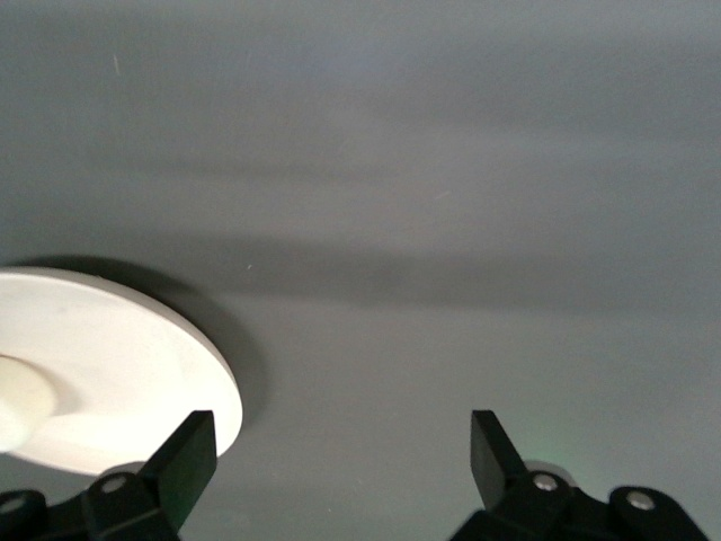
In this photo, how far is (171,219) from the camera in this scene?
226 millimetres

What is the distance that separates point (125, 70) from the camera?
0.597 ft

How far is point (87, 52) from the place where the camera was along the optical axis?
0.178m

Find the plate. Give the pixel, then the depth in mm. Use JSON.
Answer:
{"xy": [123, 361], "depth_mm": 284}

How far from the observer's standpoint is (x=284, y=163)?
20.8 cm

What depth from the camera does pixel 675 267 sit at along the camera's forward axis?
0.245 metres

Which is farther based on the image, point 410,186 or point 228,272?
point 228,272

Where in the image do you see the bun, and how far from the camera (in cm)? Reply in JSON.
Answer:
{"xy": [20, 408], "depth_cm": 29.8}

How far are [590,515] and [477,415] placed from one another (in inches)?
1.85

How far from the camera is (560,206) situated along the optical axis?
0.727ft

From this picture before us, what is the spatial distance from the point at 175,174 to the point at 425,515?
393 millimetres

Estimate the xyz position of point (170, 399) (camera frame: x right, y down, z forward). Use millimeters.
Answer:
(-137, 90, 307)

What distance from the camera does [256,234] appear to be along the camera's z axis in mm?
231

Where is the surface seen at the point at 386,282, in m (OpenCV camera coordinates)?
(0.013, 0.006, 0.251)

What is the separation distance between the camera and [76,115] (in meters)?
0.193

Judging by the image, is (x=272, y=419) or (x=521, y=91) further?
(x=272, y=419)

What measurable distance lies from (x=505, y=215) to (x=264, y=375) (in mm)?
190

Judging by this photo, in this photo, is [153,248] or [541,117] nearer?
[541,117]

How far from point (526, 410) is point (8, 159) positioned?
352mm
